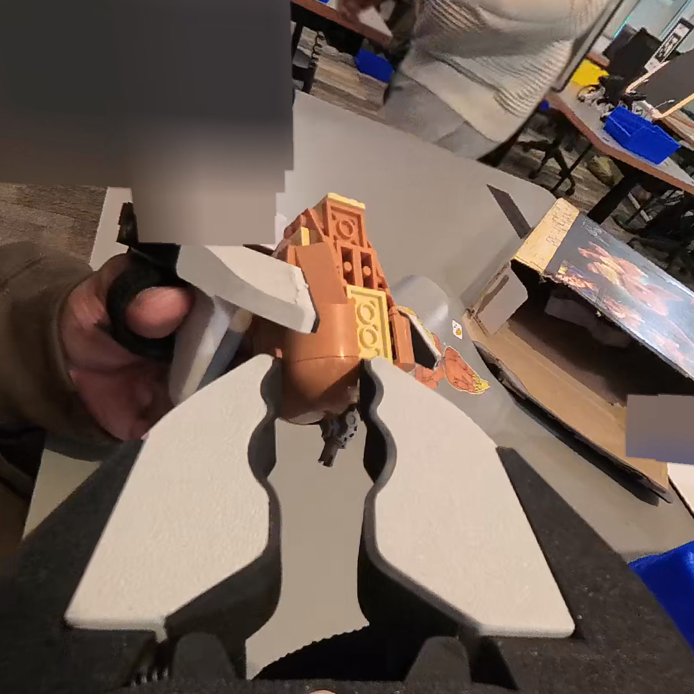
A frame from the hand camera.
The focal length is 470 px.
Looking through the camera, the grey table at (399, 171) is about 73.4 cm away.
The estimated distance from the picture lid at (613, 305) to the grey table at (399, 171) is 36.4 cm.
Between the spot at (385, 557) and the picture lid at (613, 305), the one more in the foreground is the spot at (385, 557).
